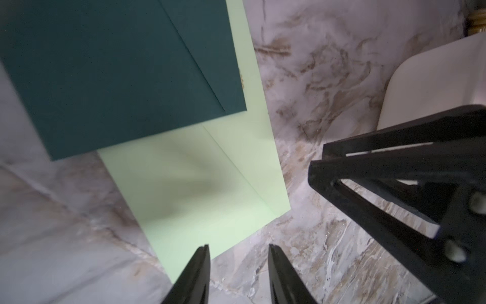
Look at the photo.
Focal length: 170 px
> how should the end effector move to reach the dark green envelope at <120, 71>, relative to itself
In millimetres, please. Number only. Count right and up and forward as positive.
[-63, +85, +37]
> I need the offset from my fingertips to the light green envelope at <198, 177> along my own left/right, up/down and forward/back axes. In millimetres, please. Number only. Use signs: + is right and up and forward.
[-29, +22, +37]
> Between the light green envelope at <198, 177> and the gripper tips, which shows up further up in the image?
the light green envelope at <198, 177>
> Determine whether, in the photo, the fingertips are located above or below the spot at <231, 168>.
below
